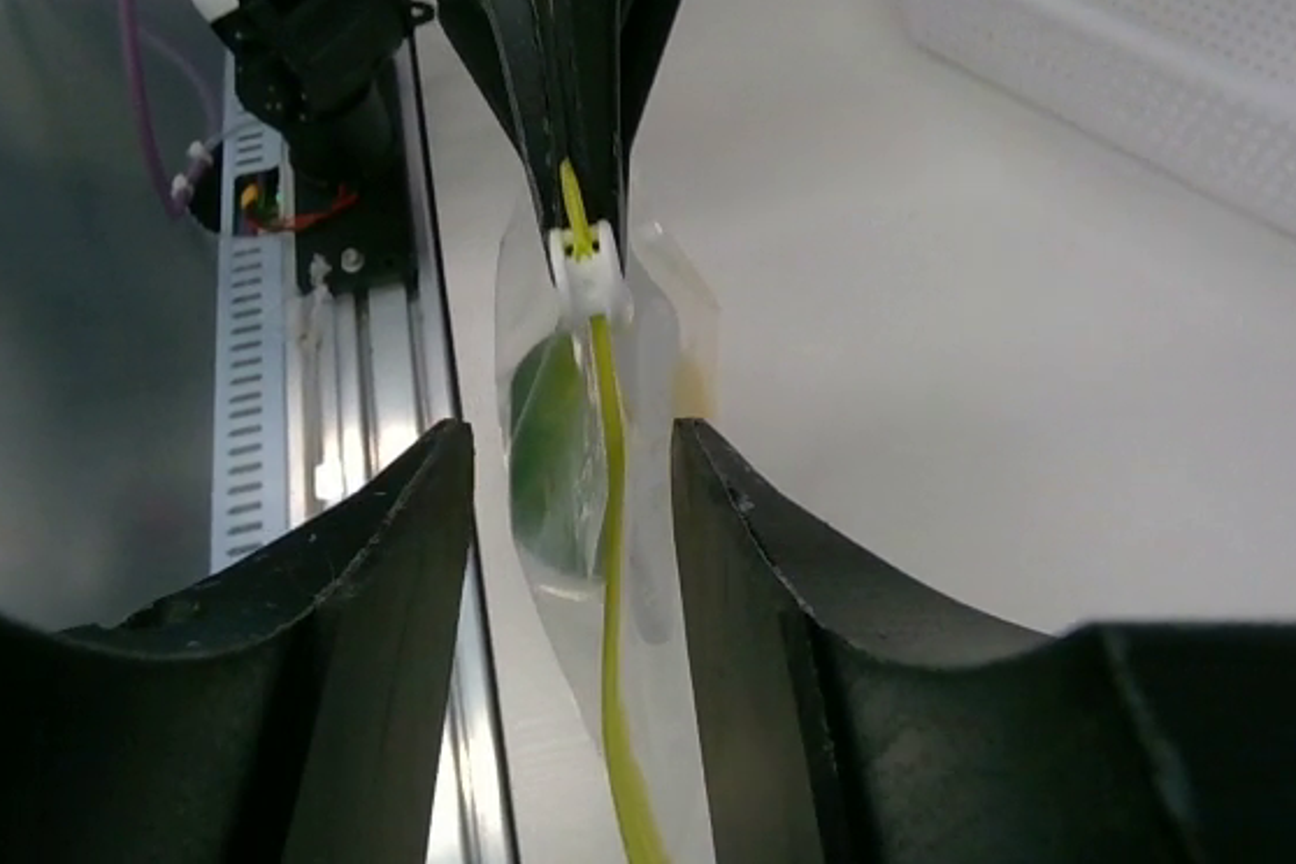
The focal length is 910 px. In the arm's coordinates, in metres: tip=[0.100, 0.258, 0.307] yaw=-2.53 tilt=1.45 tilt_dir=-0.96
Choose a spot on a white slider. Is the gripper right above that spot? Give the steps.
White slider: at (586, 268)
Spot straight below the gripper: (610, 730)
Error right in the image ≈ 0.004 m
Error up in the image ≈ 0.019 m
Image right, in the arm's axes = (cos(yaw), sin(yaw)) = (cos(-2.53), sin(-2.53)) = (-0.819, -0.574)
Image up, in the arm's axes = (-sin(yaw), cos(yaw)) = (0.574, -0.819)
Move = error right * image right + error up * image up = 0.004 * (-0.819, -0.574) + 0.019 * (0.574, -0.819) = (0.008, -0.018) m
Target = tip + move = (0.100, 0.258) + (0.008, -0.018) = (0.108, 0.240) m
Distance to move = sqrt(0.008^2 + (-0.018)^2) = 0.01970 m
Lined up (within 0.02 m)? 0.01970 < 0.02, so yes
